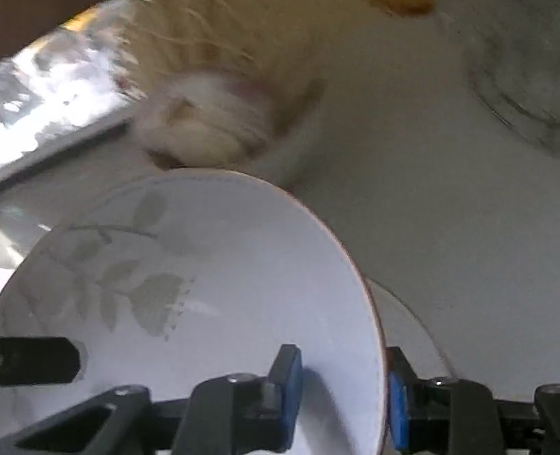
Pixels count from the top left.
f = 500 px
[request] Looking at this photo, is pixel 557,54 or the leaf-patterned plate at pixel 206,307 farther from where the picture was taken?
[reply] pixel 557,54
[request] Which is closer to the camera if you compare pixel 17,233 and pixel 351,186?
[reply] pixel 351,186
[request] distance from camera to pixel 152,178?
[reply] 19.2 cm
